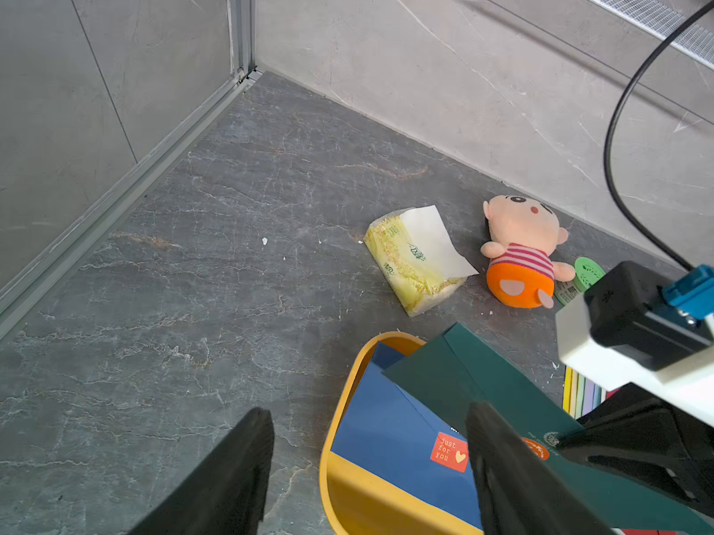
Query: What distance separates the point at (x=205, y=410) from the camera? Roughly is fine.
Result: 12 inches
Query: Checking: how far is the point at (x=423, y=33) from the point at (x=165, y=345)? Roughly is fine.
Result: 22 inches
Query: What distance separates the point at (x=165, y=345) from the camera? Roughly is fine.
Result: 12 inches
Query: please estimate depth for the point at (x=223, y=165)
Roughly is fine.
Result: 17 inches
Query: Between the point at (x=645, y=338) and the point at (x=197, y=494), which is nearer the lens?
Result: the point at (x=197, y=494)
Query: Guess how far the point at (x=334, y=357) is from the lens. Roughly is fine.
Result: 14 inches
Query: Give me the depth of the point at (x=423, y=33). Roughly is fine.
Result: 19 inches
